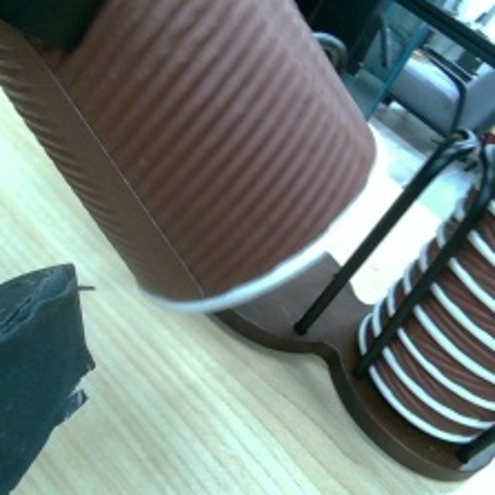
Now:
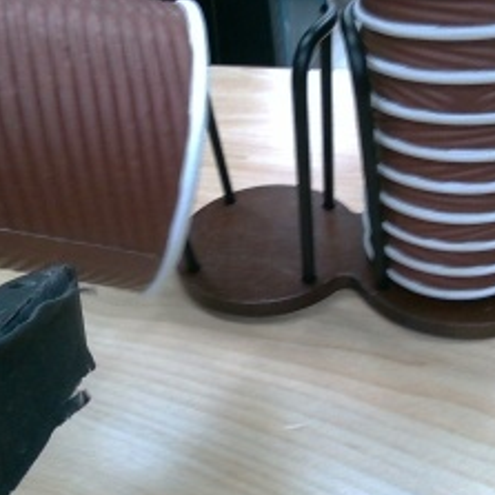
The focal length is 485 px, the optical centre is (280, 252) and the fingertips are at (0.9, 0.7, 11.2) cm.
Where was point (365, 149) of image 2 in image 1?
[433, 266]
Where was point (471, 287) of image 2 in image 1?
[431, 422]
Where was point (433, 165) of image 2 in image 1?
[481, 309]
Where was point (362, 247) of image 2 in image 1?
[356, 332]
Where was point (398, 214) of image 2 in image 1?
[421, 328]
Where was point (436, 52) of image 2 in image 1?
out of view
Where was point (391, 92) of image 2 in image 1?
[492, 235]
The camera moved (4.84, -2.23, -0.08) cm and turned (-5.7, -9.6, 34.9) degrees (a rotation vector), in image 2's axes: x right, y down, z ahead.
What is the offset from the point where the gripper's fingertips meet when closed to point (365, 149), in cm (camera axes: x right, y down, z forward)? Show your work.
Match in image 1: (433, 266)
Lens distortion: small
With the camera's turn undone = (433, 266) rotated by (5.7, 9.6, -34.9) degrees = (489, 97)
Shift in x = 489 - 365 = 124 px
Pixels from centre = 489 - 280 = 209 px
Depth = (focal length · move right - pixels from centre · move ahead) / shift = (485 · 4.84 - 209 · (-0.08)) / 124 = (2347.4 - (-16.72)) / 124 = 2364.12 / 124 = 19.1 cm
Right of the camera = (x - centre x) · depth / focal length = (365 - 280) · 19.1 / 485 = 3.3 cm
Down from the camera = (y - centre y) · depth / focal length = (149 - 252) · 19.1 / 485 = -4.1 cm
From the fingertips = (right, down, depth) - fingertips = (3.3, -4.1, 19.1) - (0.9, 0.7, 11.2) = (2.4, -4.8, 7.9) cm
Would closing now pinch that exact spot? no
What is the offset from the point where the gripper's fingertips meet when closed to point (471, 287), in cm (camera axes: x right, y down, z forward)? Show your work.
Match in image 1: (431, 422)
Lens distortion: small
With the camera's turn undone = (431, 422) rotated by (5.7, 9.6, -34.9) degrees = (580, 236)
Shift in x = 580 - 471 = 109 px
Pixels from centre = 580 - 280 = 300 px
Depth = (focal length · move right - pixels from centre · move ahead) / shift = (485 · 4.84 - 300 · (-0.08)) / 109 = (2347.4 - (-24)) / 109 = 2371.4 / 109 = 21.8 cm
Right of the camera = (x - centre x) · depth / focal length = (471 - 280) · 21.8 / 485 = 8.6 cm
Down from the camera = (y - centre y) · depth / focal length = (287 - 252) · 21.8 / 485 = 1.6 cm
From the fingertips = (right, down, depth) - fingertips = (8.6, 1.6, 21.8) - (0.9, 0.7, 11.2) = (7.7, 0.9, 10.6) cm
Would closing now pinch that exact spot? no
